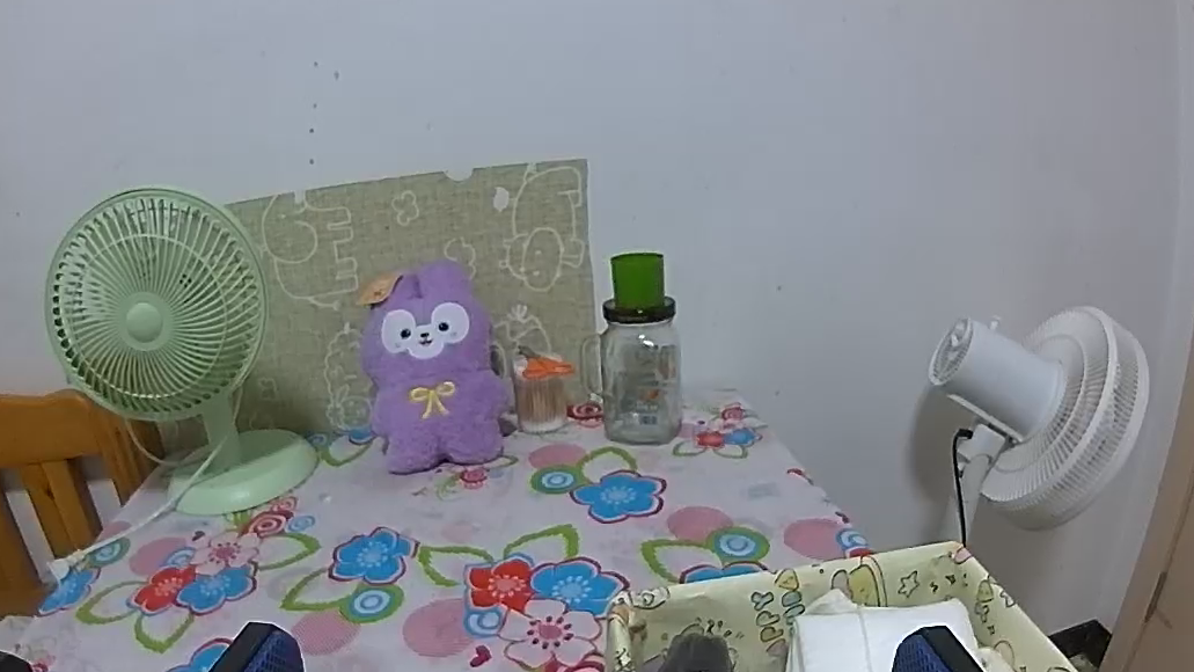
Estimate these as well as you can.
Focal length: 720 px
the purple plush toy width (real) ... 12.9 cm
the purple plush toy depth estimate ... 71.0 cm
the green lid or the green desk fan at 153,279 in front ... The green desk fan
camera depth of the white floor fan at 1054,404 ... 72.4 cm
